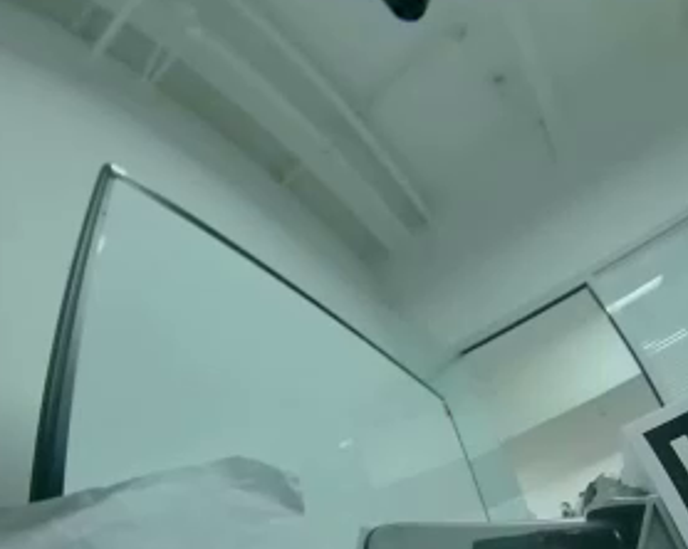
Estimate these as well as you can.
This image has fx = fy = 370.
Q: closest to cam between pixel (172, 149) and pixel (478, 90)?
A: Pixel (172, 149) is the nearer one.
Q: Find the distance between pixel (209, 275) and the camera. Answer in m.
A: 0.49 m.
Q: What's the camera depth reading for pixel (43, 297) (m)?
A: It's roughly 0.59 m from the lens.
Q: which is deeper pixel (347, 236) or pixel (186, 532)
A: That's pixel (347, 236).
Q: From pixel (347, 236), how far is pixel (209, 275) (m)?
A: Estimated: 2.64 m.
